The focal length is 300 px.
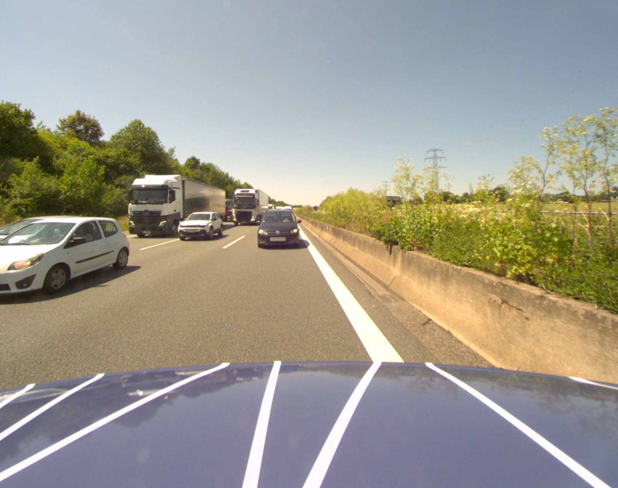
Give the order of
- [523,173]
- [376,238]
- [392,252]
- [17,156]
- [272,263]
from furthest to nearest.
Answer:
[17,156]
[272,263]
[376,238]
[392,252]
[523,173]

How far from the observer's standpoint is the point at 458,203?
556 cm

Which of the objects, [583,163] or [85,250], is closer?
[583,163]

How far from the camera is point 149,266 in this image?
888 centimetres

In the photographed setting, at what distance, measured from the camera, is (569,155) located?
10.9 feet

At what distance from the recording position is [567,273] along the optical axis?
2.93m

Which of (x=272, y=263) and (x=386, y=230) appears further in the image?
(x=272, y=263)

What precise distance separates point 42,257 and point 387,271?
22.3ft

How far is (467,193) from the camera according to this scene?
6.23m

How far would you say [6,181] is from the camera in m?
19.5

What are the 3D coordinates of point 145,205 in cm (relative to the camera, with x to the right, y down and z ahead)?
(-971, -224, 1638)

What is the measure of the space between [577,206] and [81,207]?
30.7m

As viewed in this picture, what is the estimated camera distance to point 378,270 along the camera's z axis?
6.94 meters

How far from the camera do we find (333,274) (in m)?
7.92

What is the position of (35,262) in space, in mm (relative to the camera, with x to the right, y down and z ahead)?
(-5094, 359, 5036)

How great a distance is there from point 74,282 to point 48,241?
1898 mm

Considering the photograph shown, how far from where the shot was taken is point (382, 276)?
6545mm

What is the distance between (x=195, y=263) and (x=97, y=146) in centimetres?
3699

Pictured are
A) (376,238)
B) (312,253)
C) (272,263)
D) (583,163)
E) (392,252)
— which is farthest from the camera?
(312,253)

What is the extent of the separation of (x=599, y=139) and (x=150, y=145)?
48007 millimetres

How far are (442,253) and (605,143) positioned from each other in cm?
201

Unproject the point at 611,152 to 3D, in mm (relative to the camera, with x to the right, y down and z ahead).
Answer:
(2772, -863, 2986)

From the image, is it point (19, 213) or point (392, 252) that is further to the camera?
point (19, 213)
